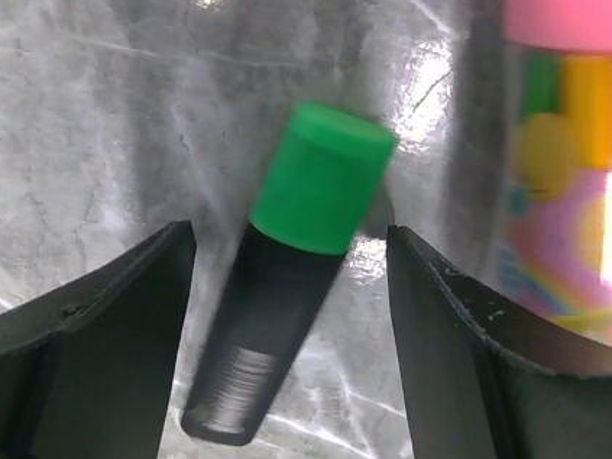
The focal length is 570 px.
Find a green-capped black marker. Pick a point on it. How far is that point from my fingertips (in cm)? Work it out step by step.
Where the fingertips would meet: at (289, 236), depth ~ 14.9 cm
Green-capped black marker: at (334, 154), depth ~ 12.9 cm
Ahead = object depth - fingertip depth = 12.9 - 14.9 = -2.0 cm
Right of the fingertips ~ 1.1 cm
Down from the fingertips ~ -2.1 cm
Straight-line distance = sqrt(ahead**2 + right**2 + down**2) = sqrt((-2.0)**2 + 1.1**2 + (-2.1)**2) = 3.1 cm
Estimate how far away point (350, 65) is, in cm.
13.8
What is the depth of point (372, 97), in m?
0.14
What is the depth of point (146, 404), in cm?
11.0
